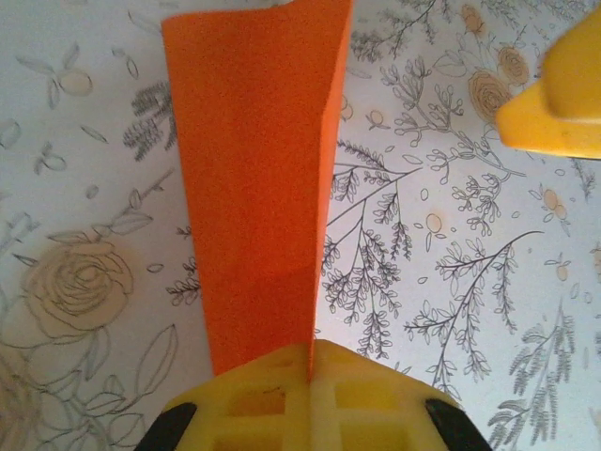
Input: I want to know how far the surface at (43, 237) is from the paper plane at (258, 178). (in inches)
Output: 2.7 in
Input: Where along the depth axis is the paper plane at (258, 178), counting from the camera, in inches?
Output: 5.2 in
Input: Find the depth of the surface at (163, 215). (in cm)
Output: 11.8 cm
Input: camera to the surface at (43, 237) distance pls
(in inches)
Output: 4.1 in
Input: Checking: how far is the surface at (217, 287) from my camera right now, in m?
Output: 0.118 m
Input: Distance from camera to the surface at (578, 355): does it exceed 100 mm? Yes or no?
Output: Yes
